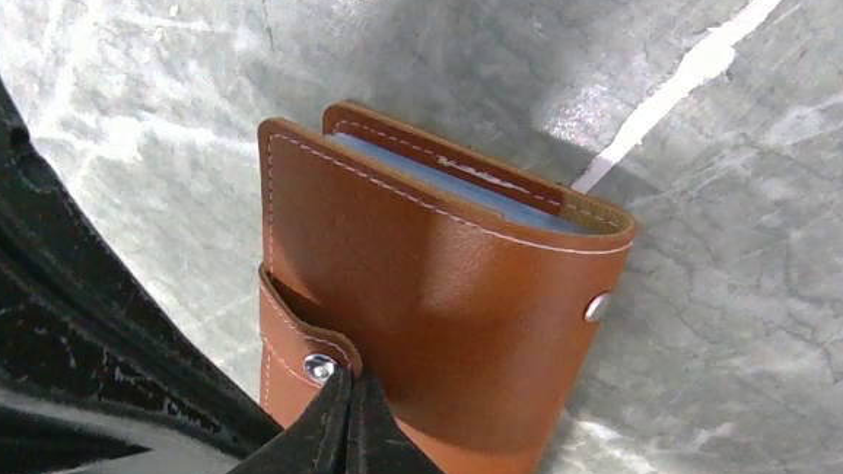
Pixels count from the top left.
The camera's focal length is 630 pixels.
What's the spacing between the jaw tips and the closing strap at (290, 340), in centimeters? 1.9 centimeters
